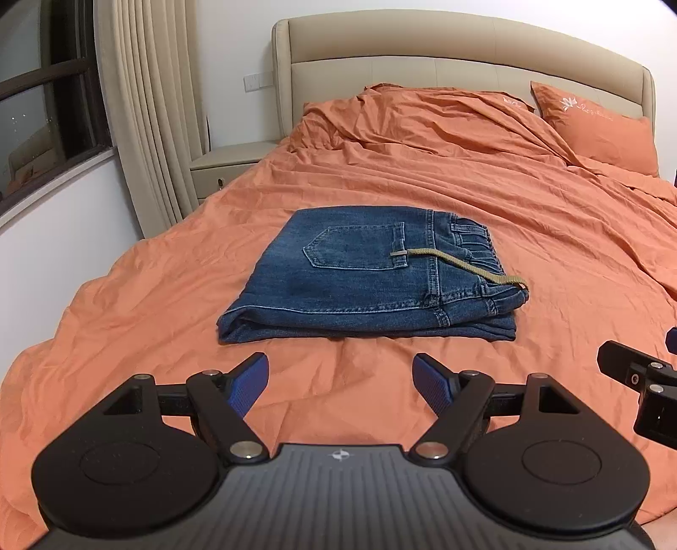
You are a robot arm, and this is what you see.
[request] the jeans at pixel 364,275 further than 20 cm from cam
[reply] yep
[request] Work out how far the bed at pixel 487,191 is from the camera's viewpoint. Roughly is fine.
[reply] Its depth is about 63 cm.
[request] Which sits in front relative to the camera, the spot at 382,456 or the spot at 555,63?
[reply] That would be the spot at 382,456.
